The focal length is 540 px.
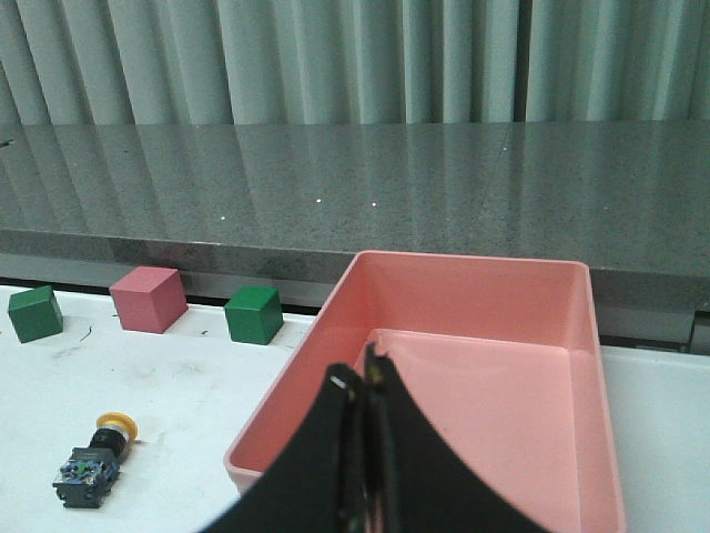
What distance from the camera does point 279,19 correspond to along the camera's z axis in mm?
1220

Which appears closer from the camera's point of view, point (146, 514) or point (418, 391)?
point (146, 514)

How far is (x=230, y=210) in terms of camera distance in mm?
792

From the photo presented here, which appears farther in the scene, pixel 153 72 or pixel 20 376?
pixel 153 72

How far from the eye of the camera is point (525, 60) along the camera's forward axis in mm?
1085

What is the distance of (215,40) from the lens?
1304mm

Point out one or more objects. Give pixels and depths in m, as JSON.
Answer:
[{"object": "pink bin", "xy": [466, 365], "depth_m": 0.571}]

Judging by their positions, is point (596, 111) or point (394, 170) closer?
point (394, 170)

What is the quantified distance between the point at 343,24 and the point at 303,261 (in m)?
0.723

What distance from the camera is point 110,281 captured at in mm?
780

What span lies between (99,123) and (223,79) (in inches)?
15.38

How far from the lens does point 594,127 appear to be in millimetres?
1041

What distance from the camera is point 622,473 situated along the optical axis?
442 millimetres

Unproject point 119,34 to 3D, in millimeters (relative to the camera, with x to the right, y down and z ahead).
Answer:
(-564, -530, 1337)

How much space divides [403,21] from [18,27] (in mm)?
1040

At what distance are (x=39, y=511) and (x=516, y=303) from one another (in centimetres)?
47.8

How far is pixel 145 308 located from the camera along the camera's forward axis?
0.672m

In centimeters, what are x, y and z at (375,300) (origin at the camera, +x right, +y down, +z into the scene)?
(2.7, 5.3, 62.6)
